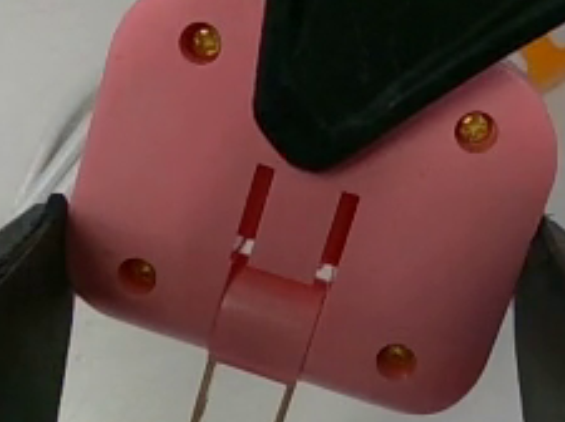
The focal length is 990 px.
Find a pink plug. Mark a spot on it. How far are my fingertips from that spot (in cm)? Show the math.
Where the fingertips would meet: pixel (303, 236), depth ≈ 14.9 cm
Pink plug: pixel (360, 277), depth ≈ 13.9 cm
Forward = object depth − fingertip depth = 13.9 − 14.9 = -1.0 cm
Right of the fingertips ≈ 0.8 cm
Down from the fingertips ≈ 0.5 cm
Distance = √(forward² + right² + down²) = √((-1.0)² + 0.8² + 0.5²) = 1.4 cm
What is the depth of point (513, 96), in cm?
13.3
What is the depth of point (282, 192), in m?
0.137
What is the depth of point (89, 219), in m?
0.142
